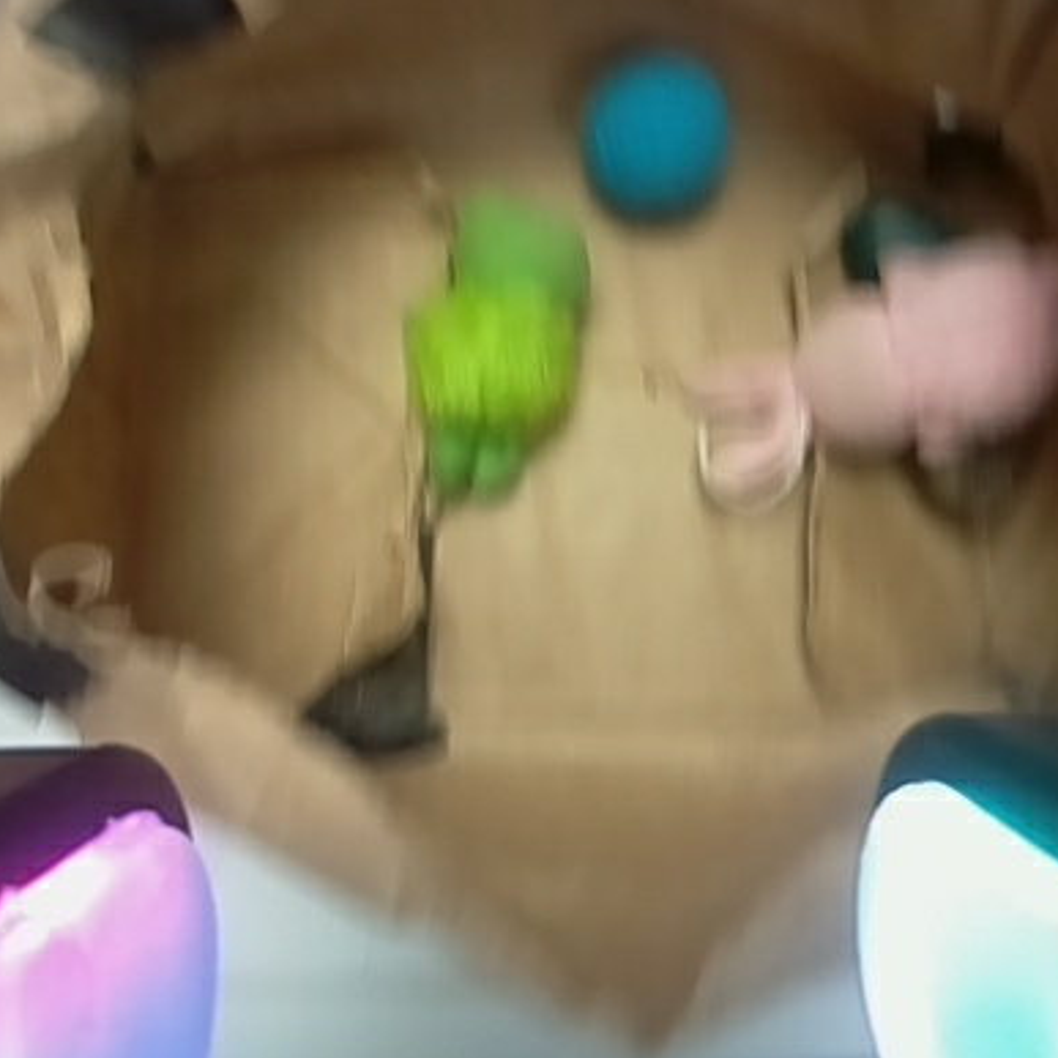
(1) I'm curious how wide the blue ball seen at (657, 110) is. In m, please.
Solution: Around 0.039 m, I'd say.
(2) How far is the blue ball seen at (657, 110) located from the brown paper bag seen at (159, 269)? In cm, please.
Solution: My estimate is 14.7 cm.
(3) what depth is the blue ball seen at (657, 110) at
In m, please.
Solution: I'd say 0.234 m.
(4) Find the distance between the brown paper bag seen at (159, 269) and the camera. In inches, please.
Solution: The brown paper bag seen at (159, 269) sits about 10.3 in away.
